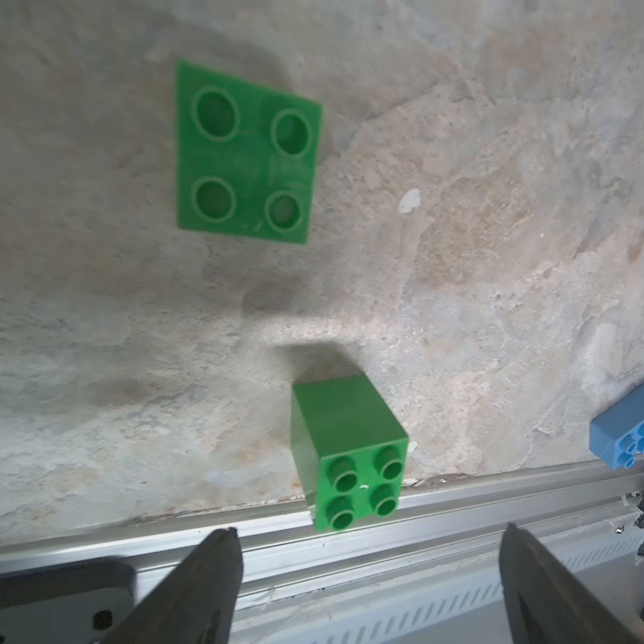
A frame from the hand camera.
[request] Using the blue brick at (641,419) as the anchor, which vertical direction in the image is the studs-up green brick at (248,128)? Answer up or down.
[reply] up
[request] Keeping the blue brick at (641,419) still, would the gripper need to go left to be in line with it?
[reply] no
[request] Direction check: does moving the blue brick at (641,419) to the studs-up green brick at (248,128) mean going left or right in the image?
[reply] left
[request] To get to the blue brick at (641,419), which way along the depth axis does the studs-up green brick at (248,128) move, closer to the camera or farther from it?
[reply] farther
